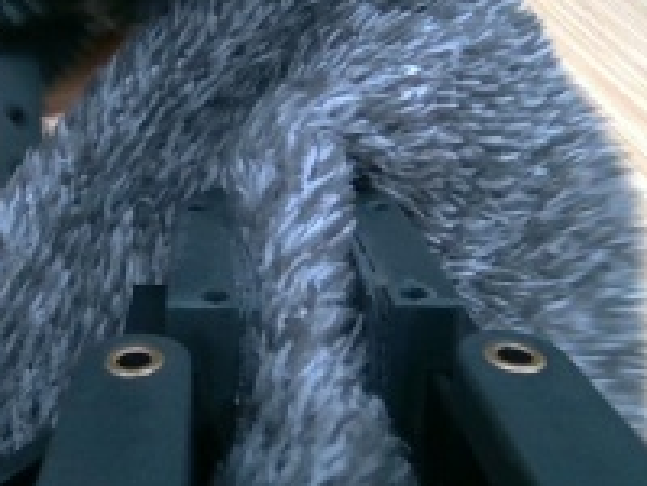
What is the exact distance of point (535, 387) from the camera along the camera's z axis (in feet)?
0.230

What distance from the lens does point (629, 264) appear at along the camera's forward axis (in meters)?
0.120

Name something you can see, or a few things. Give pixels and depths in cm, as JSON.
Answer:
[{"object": "fuzzy grey cloth", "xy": [383, 98], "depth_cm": 10.3}]

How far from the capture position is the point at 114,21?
0.430 feet

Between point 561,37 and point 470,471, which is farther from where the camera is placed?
point 561,37

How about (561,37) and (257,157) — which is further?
(561,37)

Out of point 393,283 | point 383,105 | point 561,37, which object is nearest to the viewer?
point 393,283

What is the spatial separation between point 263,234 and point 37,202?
0.029 metres

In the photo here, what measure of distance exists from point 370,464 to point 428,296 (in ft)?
0.062

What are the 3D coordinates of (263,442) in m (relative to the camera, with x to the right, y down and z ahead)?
(-0.007, 0.021, 0.077)

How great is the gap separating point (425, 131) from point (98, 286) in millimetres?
53

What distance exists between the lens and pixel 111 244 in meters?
0.089

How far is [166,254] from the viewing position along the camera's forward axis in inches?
3.64

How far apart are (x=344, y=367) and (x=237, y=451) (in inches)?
0.59

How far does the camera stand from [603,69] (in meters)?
0.444

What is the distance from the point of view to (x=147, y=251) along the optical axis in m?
0.091

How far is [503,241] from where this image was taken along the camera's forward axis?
0.377ft

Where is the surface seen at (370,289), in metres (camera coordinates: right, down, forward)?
(0.005, 0.005, 0.084)
